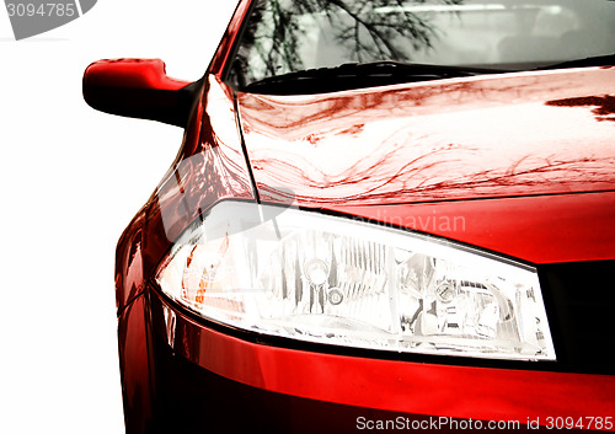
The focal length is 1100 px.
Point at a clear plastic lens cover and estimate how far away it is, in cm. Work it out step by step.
Location: (356, 287)
Endpoints: (171, 253), (544, 316)
Apparent size = √((544 - 171)² + (316 - 253)²) = 378 px
Physical size ≈ 52.7 cm
Distance from the camera = focal length × physical size / apparent size = 1100 × 52.7 / 378 = 153.4 cm
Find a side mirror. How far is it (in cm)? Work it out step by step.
Location: (139, 90)
Endpoints: (84, 78), (193, 102)
Apparent size = √((193 - 84)² + (102 - 78)²) = 112 px
Physical size ≈ 23.0 cm
Distance from the camera = focal length × physical size / apparent size = 1100 × 23.0 / 112 = 225.9 cm
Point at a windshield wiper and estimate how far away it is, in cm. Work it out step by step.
Location: (357, 76)
Endpoints: (241, 89), (502, 71)
Apparent size = √((502 - 241)² + (89 - 71)²) = 262 px
Physical size ≈ 49.0 cm
Distance from the camera = focal length × physical size / apparent size = 1100 × 49.0 / 262 = 205.7 cm
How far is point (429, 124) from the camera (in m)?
1.739
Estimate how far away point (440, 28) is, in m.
2.172
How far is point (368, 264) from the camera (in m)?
1.538
